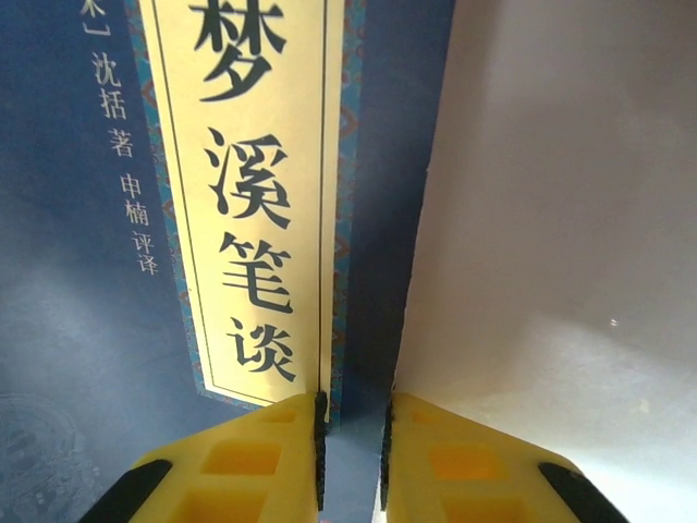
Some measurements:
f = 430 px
Estimate depth: point (584, 434).
A: 82 mm B: 15 mm C: 26 mm D: 46 mm
A
Distance of point (511, 350) from the lens?
A: 76 mm B: 150 mm
A
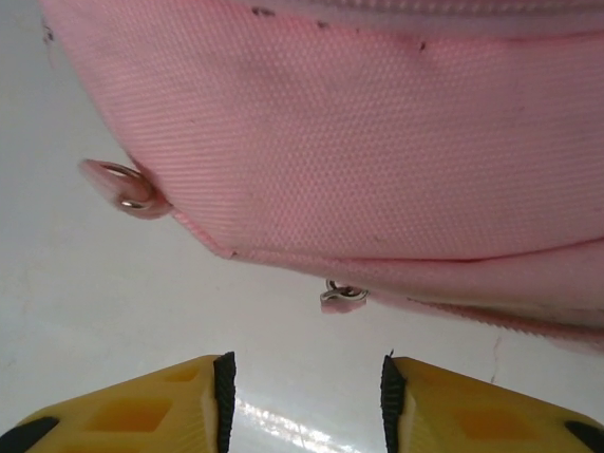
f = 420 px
Estimate depth: point (63, 82).
A: 800 mm B: 252 mm C: 449 mm D: 1427 mm
B
Distance of point (65, 187) from the lens?
A: 164 mm B: 243 mm
B
